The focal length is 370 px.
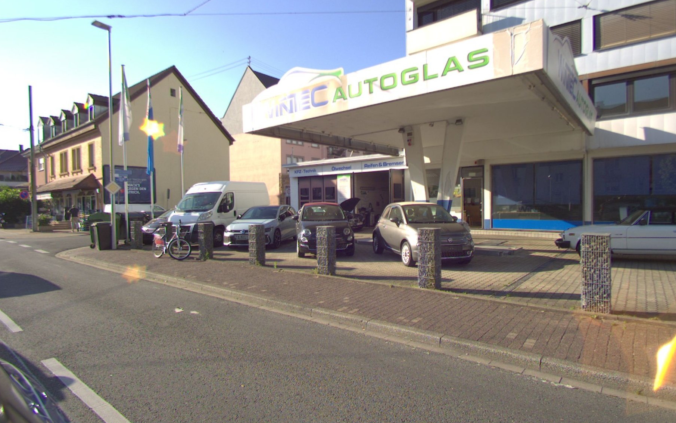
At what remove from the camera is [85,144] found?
2897 centimetres

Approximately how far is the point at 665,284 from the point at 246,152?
42.5m

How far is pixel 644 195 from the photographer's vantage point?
13402 mm

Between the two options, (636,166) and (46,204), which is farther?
(46,204)

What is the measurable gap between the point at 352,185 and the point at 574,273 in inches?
608

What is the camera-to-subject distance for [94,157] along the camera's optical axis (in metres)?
27.7

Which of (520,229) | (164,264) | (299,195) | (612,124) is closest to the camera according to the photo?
(164,264)

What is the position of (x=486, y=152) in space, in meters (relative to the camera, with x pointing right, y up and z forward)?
(6.32, 2.44, 15.98)

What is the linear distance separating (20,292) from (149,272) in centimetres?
246

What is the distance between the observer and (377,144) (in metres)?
15.8

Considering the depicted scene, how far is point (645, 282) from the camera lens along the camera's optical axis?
255 inches

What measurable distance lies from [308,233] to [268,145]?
3347cm

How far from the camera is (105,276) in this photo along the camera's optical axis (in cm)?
911

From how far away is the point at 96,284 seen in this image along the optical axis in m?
8.03

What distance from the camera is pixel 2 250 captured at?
1527 centimetres

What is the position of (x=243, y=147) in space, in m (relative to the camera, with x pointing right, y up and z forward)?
(-11.44, 7.51, 44.83)

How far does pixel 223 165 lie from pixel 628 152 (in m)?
30.5

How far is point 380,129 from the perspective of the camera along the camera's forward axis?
42.4ft

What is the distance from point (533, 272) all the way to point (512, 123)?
653 cm

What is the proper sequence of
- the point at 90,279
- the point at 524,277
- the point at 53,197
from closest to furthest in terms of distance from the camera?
the point at 524,277 < the point at 90,279 < the point at 53,197

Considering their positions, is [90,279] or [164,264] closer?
[90,279]

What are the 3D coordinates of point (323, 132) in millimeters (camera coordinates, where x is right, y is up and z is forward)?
(-504, 2684, 13022)
